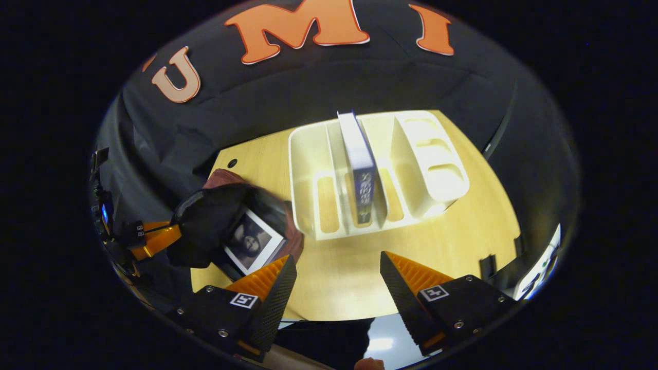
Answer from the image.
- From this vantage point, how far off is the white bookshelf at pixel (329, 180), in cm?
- 48.1 cm
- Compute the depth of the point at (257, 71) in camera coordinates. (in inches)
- 13.4 in
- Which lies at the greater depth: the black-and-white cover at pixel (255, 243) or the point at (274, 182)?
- the point at (274, 182)
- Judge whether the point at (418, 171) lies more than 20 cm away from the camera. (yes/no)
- yes
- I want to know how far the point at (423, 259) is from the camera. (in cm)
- 32.5 cm
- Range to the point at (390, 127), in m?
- 0.351 m
